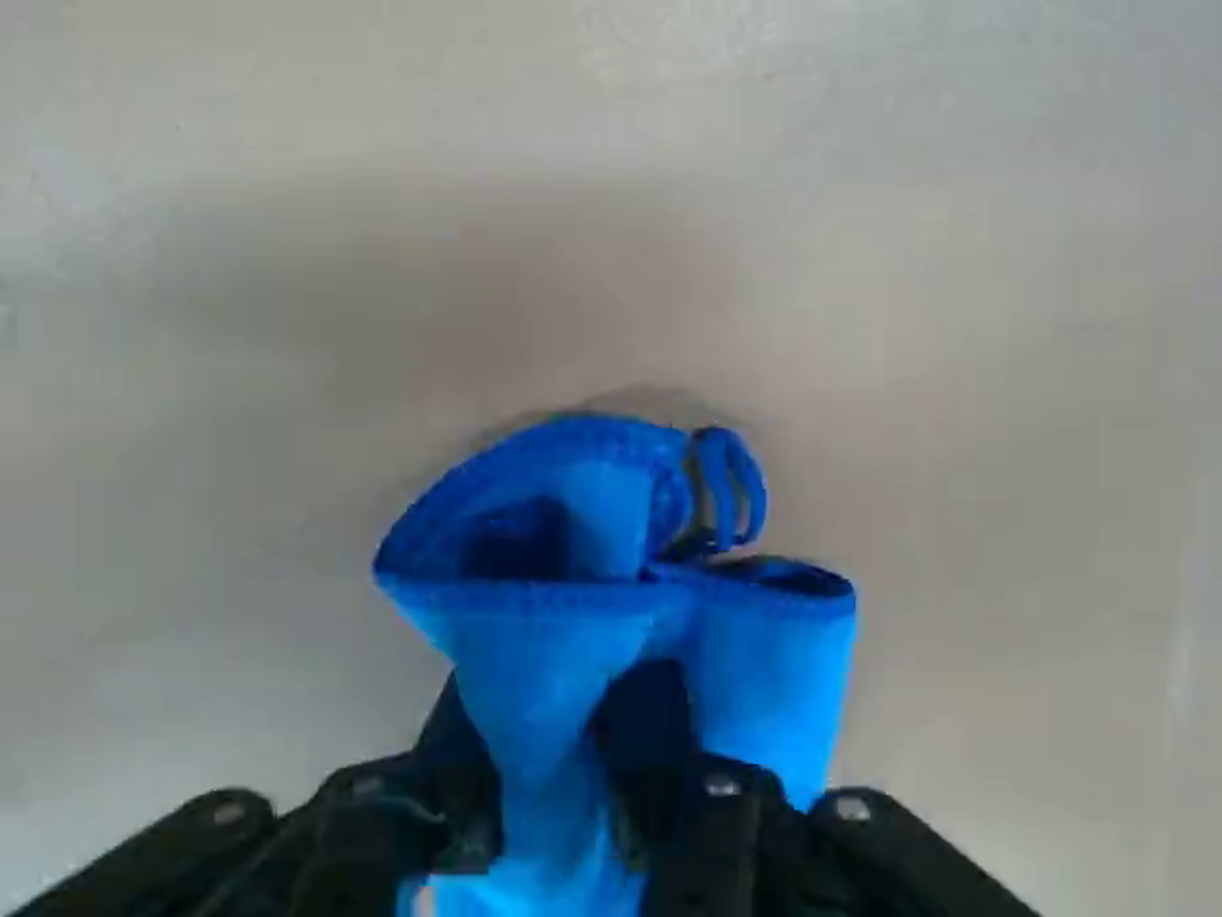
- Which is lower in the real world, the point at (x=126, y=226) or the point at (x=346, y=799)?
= point at (x=126, y=226)
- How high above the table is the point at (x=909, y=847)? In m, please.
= 0.097
